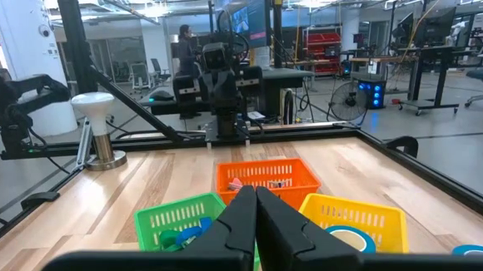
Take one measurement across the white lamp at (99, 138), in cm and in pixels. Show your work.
Real span: about 18.2 cm
Endpoints: (91, 93), (106, 169)
Span in pixels = sqrt((106 - 91)^2 + (169 - 93)^2) = 77 px
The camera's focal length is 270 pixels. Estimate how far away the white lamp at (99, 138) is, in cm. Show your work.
Distance from the camera = focal length * real span / span in pixels = 270 * 18.2 / 77 = 63.8 cm
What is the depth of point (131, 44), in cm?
391.9
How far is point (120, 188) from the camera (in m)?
0.55
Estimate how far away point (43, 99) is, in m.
0.71
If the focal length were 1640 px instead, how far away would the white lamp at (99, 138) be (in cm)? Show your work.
Distance from the camera = focal length * real span / span in pixels = 1640 * 18.2 / 77 = 387.6 cm
